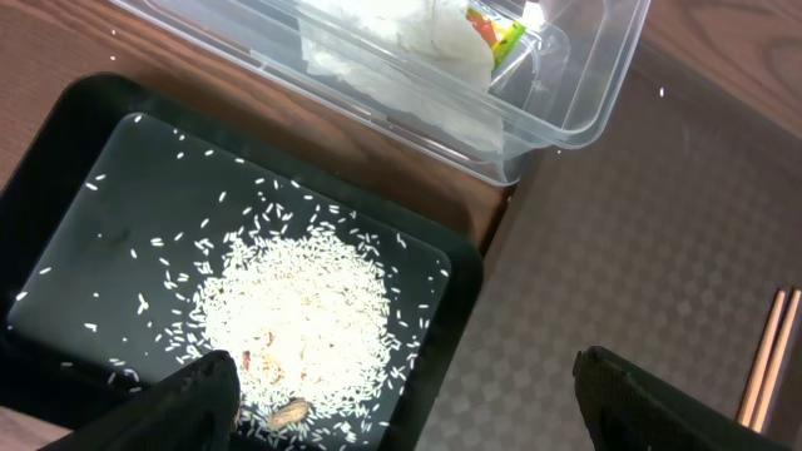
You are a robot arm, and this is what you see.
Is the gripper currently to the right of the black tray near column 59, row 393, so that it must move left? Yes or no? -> Yes.
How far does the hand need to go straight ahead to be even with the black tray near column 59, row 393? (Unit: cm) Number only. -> 10.2
